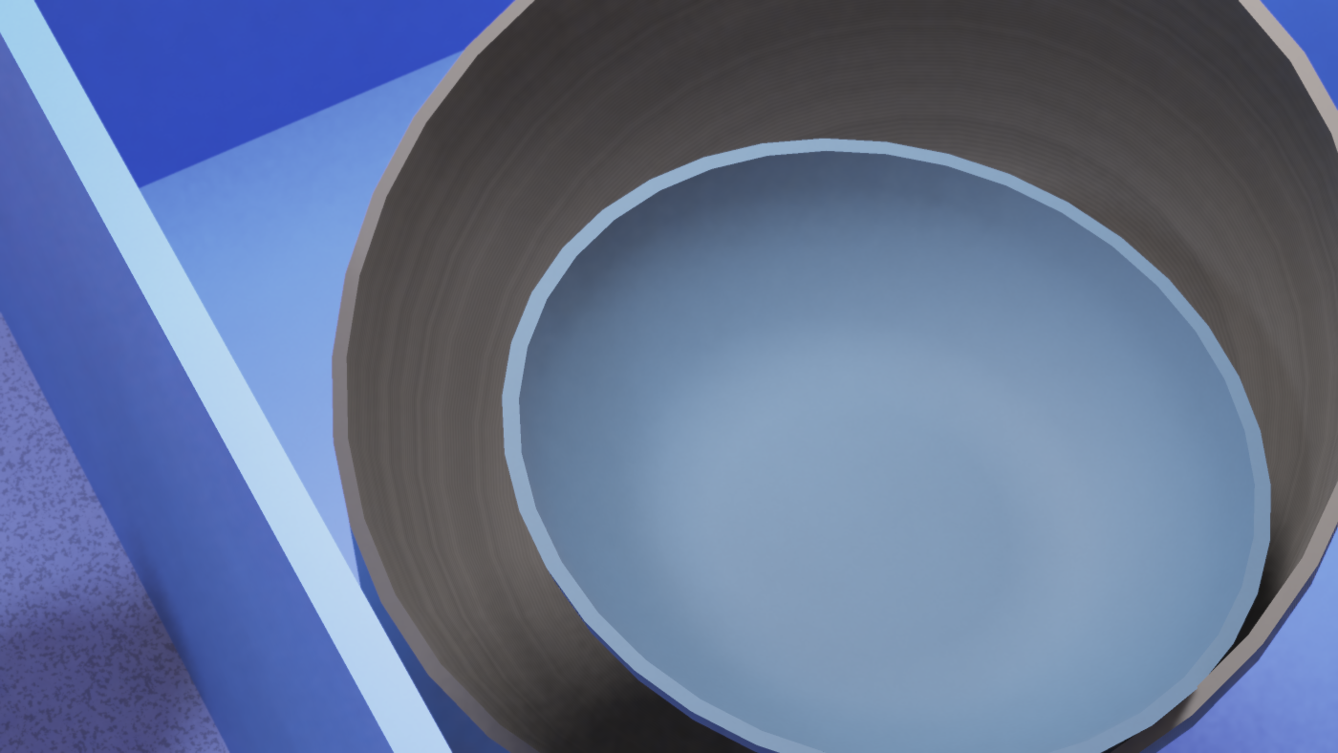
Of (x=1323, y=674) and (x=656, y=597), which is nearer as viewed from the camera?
(x=656, y=597)

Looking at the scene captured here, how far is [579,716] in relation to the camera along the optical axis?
2.359ft

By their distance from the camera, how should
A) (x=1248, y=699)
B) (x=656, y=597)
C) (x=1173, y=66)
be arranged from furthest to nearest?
(x=1248, y=699), (x=1173, y=66), (x=656, y=597)

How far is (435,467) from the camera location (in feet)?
2.42

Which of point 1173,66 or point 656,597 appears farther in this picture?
point 1173,66

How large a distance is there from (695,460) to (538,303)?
0.04m

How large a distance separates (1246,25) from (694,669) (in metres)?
0.16

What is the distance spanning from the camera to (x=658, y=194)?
2.305ft

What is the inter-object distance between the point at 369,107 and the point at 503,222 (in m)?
0.20

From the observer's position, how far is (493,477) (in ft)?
2.46

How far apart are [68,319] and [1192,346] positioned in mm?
236

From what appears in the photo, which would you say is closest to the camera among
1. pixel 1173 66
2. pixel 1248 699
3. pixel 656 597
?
pixel 656 597

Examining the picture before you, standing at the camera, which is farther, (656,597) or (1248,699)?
(1248,699)

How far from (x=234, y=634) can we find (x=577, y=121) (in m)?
0.12

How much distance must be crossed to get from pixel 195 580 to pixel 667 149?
5.11 inches

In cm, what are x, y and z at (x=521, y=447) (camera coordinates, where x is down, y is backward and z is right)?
(1.2, -66.3, -2.6)

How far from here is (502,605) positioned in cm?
73.3

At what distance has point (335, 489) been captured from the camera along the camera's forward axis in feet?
2.91

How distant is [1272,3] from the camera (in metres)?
0.89

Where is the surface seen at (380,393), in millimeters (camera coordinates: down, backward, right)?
(3, -730, -55)

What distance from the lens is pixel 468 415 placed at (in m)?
0.75

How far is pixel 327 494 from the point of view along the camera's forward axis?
88.7cm

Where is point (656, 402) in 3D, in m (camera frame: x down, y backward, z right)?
(0.005, -0.704, -0.002)
